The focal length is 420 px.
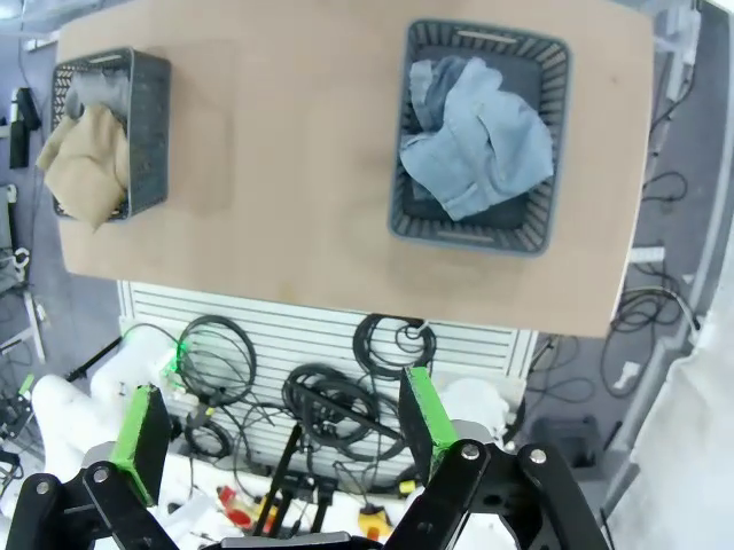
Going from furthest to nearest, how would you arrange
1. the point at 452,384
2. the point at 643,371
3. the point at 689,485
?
1. the point at 643,371
2. the point at 689,485
3. the point at 452,384

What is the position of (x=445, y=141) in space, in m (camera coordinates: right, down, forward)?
(0.104, -0.191, 0.521)

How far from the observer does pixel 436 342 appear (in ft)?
2.992

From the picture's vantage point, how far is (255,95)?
0.655 m

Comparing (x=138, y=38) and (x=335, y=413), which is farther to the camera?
(x=335, y=413)

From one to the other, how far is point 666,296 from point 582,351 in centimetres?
46.1

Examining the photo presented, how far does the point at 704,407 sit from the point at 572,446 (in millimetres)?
624

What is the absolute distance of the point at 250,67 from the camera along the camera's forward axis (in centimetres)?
63.6

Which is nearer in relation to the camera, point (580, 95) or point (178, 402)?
point (580, 95)

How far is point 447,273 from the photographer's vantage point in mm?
713

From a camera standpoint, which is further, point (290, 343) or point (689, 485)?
point (689, 485)

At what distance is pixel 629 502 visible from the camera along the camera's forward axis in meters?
1.555

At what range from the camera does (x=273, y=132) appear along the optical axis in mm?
673

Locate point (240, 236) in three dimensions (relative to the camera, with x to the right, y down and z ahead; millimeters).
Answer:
(-239, -92, 754)

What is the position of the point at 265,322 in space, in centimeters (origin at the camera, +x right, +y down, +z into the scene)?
(-24.4, 9.0, 97.2)

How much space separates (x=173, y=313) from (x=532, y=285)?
2.674ft

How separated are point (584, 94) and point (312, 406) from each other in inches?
36.13

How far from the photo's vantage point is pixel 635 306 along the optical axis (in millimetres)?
1498

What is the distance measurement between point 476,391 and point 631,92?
713 mm

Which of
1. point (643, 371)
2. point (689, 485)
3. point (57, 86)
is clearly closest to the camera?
point (57, 86)

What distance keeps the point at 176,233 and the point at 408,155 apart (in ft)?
1.670

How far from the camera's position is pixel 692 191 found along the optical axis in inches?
52.22

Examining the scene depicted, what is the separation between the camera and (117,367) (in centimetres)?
79.5
